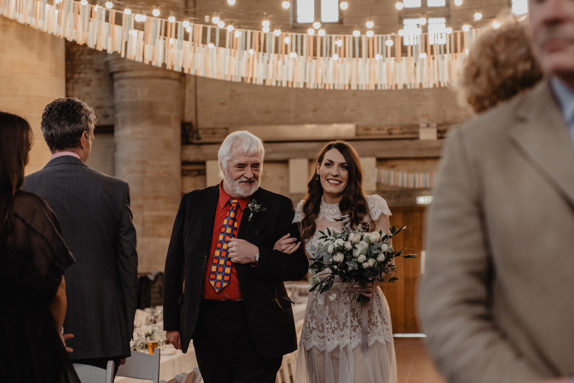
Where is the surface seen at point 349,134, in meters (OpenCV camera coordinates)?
(1.27, -1.16, 12.09)

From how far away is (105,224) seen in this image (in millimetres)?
3039

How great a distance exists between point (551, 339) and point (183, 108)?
1212cm

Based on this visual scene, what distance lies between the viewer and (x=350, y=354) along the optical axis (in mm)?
3650

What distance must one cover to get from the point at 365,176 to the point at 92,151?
5758 mm

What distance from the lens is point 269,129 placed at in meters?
12.2

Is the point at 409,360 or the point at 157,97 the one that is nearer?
the point at 409,360

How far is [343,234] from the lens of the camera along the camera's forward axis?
3.58 meters

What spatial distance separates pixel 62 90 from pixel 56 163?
6.20 metres

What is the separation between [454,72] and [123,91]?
6944 millimetres

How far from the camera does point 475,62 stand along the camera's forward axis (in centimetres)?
120

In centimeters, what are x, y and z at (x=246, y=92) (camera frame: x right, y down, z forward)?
(-84, -205, 1246)

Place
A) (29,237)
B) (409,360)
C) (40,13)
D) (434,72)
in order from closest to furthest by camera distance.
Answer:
(29,237)
(40,13)
(434,72)
(409,360)

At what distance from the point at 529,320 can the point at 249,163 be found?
2.57 metres

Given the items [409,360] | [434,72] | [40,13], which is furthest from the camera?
[409,360]

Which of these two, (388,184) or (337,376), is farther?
(388,184)

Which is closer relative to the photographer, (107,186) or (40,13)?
(107,186)

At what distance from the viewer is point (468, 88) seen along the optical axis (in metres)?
1.22

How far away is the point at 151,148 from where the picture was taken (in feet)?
38.4

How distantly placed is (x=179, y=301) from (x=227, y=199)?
2.12 ft

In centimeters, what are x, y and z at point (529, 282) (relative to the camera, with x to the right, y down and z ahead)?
(38, 14, 95)

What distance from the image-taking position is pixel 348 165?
3.92 metres

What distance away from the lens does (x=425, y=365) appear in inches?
344
